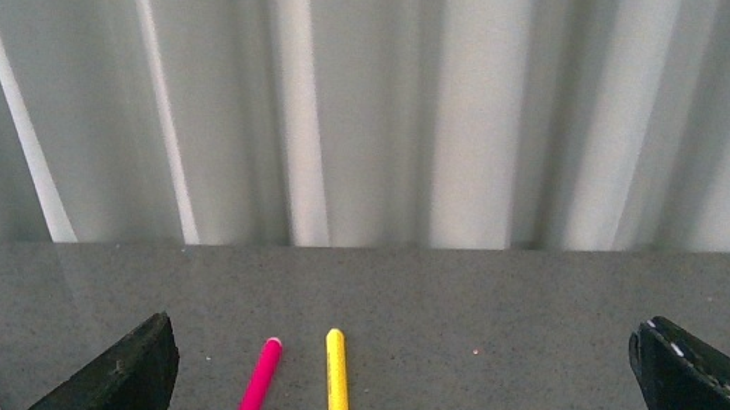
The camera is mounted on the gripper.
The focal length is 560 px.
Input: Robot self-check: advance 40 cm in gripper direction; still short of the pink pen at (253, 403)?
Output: No.
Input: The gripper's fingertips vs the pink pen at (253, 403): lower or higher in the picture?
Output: Higher.
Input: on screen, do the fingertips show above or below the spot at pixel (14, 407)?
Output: Above.
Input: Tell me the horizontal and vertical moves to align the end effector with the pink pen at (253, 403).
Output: 8.6 cm to the left; 28.7 cm down.
